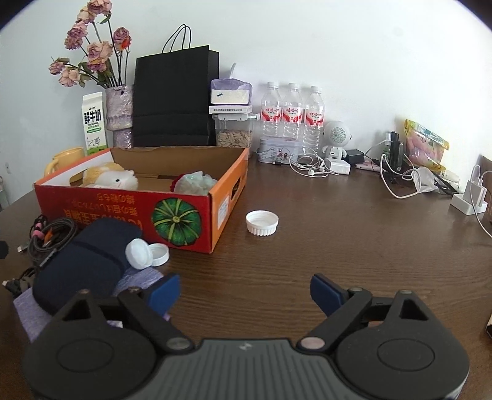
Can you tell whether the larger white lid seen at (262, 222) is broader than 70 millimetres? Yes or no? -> no
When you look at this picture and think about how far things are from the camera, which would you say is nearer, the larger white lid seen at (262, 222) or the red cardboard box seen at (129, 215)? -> the red cardboard box
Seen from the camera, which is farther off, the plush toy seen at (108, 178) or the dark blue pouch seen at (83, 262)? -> the plush toy
